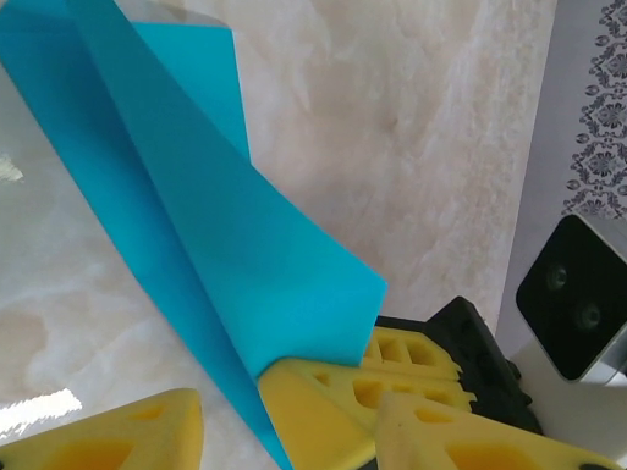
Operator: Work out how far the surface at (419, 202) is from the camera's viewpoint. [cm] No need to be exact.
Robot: The camera sees the surface at (419, 202) at a depth of 32 centimeters.
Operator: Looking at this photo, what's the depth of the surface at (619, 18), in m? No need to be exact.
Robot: In camera coordinates, the surface at (619, 18) has a depth of 0.60 meters.
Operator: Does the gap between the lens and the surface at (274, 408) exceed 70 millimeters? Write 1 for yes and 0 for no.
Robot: 1
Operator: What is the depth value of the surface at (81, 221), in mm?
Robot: Looking through the camera, the surface at (81, 221) is about 122 millimeters away.
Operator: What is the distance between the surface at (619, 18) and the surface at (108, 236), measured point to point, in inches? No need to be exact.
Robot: Between the surface at (619, 18) and the surface at (108, 236), the distance is 27 inches.
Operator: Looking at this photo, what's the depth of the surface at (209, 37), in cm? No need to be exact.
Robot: The depth of the surface at (209, 37) is 15 centimeters.
